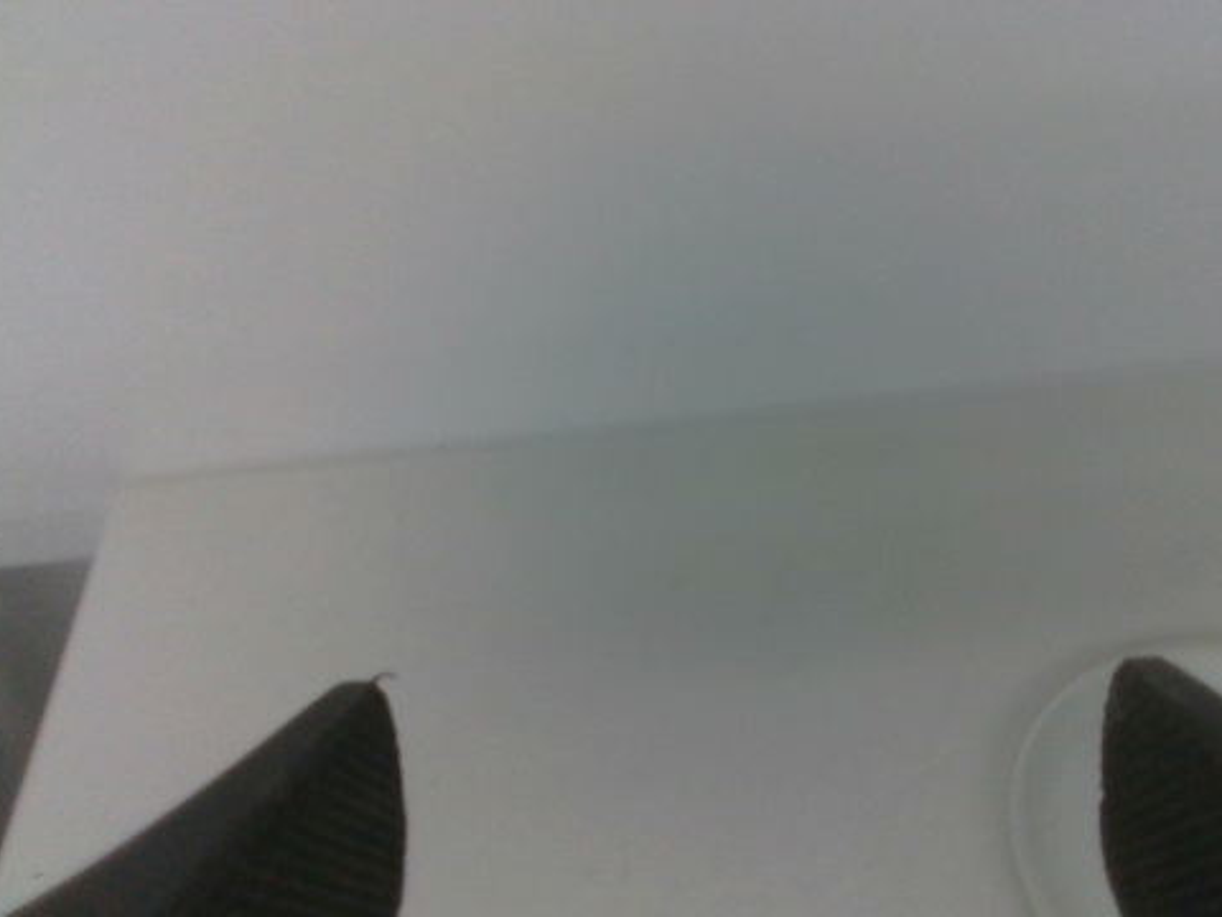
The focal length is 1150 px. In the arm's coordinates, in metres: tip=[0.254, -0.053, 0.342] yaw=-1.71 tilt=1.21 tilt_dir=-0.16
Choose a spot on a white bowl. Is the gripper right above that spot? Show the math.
White bowl: pixel (1070, 767)
Going straight down, the gripper lands: below the picture
Gap right in the picture: about 0.151 m
Gap up in the picture: about 0.200 m
Picture right, in the arm's axes = (cos(yaw), sin(yaw)) = (cos(-1.71), sin(-1.71)) = (-0.139, -0.990)
Picture up, in the arm's axes = (-sin(yaw), cos(yaw)) = (0.990, -0.139)
Move = gap right * picture right + gap up * picture up = 0.151 * (-0.139, -0.990) + 0.200 * (0.990, -0.139) = (0.177, -0.177) m
New position = tip + move = (0.254, -0.053) + (0.177, -0.177) = (0.431, -0.230) m
Length of the move = sqrt(0.177^2 + (-0.177)^2) = 0.250 m
Lined up (within 0.02 m)? 0.250 >= 0.02, so no
